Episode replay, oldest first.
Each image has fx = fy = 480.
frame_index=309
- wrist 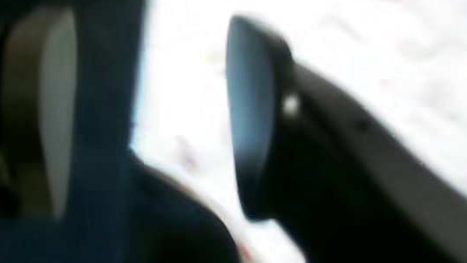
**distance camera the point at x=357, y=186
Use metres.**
Maybe 0.073m.

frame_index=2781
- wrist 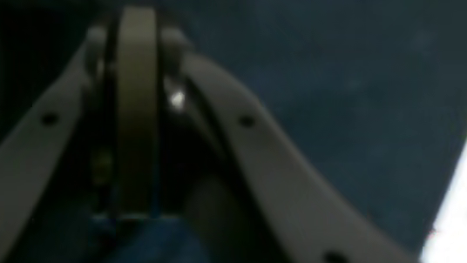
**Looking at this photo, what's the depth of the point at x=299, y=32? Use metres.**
Roughly 0.192m from the viewpoint.

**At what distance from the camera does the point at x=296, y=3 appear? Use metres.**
The depth is 0.187m.

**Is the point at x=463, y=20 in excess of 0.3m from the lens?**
No.

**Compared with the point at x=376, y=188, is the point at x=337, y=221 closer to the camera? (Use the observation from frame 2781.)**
Yes.

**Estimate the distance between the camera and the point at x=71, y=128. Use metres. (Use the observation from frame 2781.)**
The depth is 0.079m.

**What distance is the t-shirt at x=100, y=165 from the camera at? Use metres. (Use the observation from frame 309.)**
Its depth is about 0.199m.

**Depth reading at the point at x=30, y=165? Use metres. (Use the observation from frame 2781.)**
It's about 0.070m away.

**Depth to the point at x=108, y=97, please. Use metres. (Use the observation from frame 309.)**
The camera is 0.191m from the point at x=108, y=97.

